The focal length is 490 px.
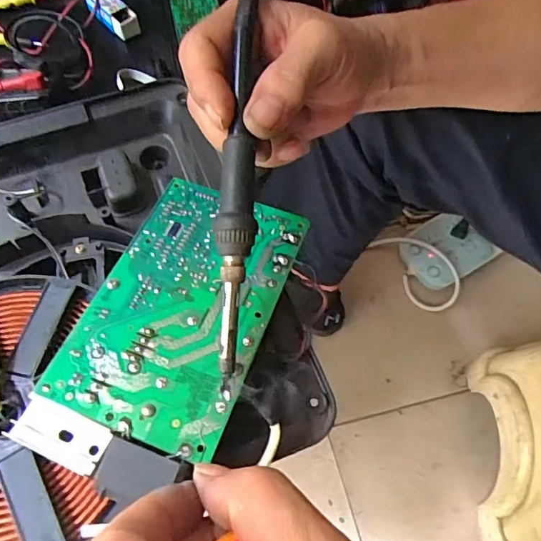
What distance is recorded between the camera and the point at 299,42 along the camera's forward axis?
0.793ft

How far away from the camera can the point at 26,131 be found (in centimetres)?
33.9

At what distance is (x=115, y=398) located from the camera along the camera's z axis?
231mm

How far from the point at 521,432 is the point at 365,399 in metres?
0.22

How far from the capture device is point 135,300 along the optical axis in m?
0.26

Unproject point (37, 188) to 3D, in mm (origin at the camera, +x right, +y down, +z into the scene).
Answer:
(-169, -60, 351)

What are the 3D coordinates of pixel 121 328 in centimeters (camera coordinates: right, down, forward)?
(-7.6, 2.9, 24.9)

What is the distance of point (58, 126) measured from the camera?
0.34 metres

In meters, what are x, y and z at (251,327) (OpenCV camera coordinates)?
(-0.010, 0.029, 0.254)

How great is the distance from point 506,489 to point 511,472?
1.03 inches

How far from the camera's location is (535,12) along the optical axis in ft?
1.09

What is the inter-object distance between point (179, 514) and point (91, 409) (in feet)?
0.26

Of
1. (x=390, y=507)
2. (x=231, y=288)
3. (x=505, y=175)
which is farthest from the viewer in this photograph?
(x=390, y=507)

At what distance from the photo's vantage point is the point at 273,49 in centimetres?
25.4

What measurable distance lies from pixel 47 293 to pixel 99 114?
0.15 m

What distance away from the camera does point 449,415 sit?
776 mm

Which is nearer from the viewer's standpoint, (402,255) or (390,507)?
(390,507)

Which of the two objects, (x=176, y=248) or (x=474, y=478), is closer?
(x=176, y=248)

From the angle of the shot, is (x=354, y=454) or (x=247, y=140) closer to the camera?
(x=247, y=140)

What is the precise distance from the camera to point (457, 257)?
862 millimetres

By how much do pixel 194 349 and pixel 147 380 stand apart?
0.088ft

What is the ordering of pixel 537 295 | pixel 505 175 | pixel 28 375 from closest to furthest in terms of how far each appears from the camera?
1. pixel 28 375
2. pixel 505 175
3. pixel 537 295

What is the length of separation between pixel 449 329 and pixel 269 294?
0.65 m
